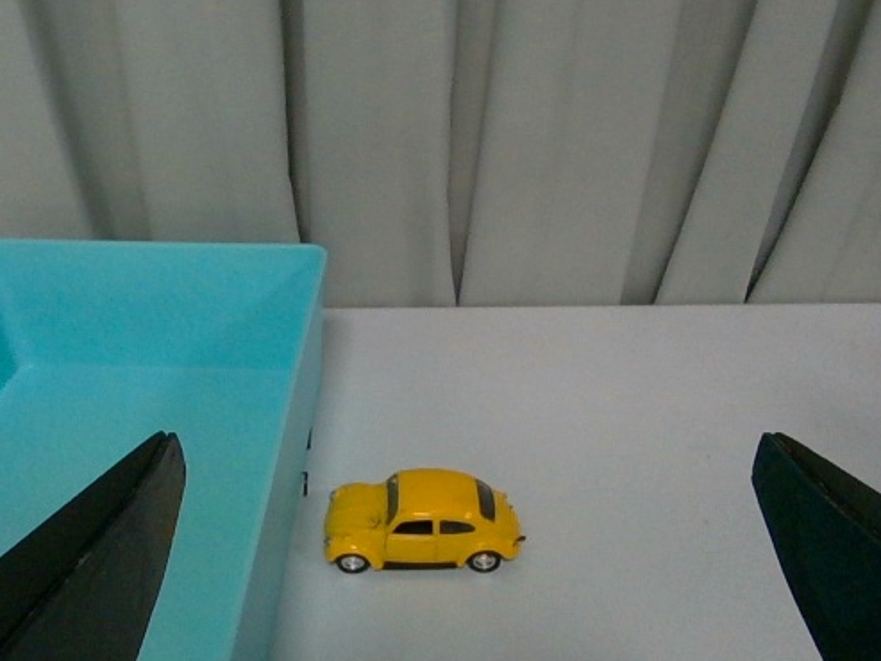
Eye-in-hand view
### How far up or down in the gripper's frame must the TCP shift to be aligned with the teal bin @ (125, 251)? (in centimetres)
The gripper's vertical error to the teal bin @ (125, 251), expressed in its own frame, is 14.0 cm down.

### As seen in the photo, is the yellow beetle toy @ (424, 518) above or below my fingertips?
The yellow beetle toy @ (424, 518) appears below the fingertips in the photo.

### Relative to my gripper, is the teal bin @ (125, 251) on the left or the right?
Left.

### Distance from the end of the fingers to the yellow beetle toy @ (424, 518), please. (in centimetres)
The yellow beetle toy @ (424, 518) is 27.0 cm away.

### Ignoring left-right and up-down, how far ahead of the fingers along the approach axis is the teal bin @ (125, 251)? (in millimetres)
330 mm in the pointing direction.

